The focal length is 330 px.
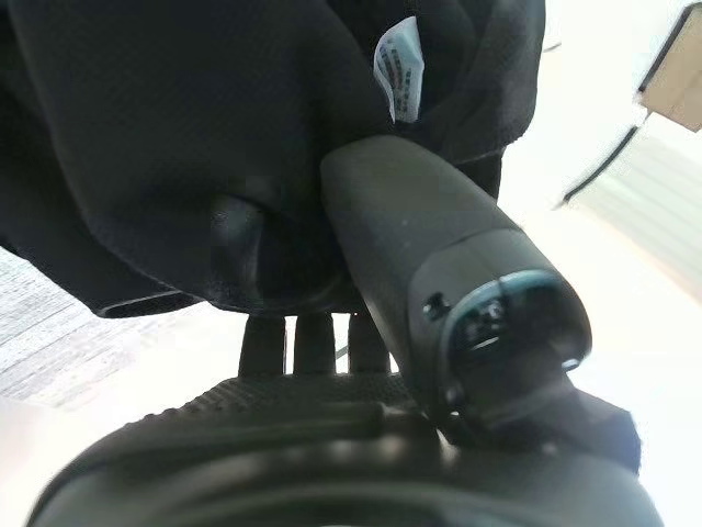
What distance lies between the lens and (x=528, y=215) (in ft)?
9.728

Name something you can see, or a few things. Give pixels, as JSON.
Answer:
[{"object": "white label", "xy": [397, 66]}, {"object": "black garment", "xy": [165, 143]}]
